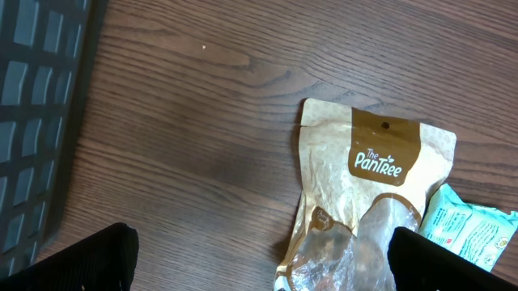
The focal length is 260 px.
Is the teal packet less than 100 mm from the gripper's fingertips? True or false? false
